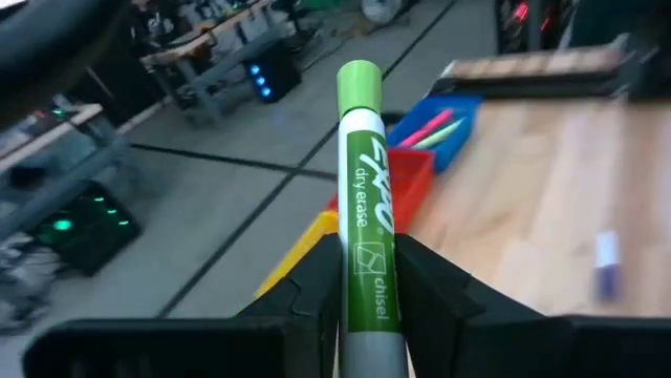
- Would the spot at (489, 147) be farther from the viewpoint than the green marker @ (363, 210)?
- Yep.
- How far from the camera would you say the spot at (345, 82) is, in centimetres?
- 13.0 cm.
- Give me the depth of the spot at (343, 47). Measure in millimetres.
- 4219 mm.
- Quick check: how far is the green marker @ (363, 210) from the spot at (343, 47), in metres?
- 4.497 m.
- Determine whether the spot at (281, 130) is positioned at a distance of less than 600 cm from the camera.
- Yep.
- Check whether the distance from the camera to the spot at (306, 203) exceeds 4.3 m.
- Nope.
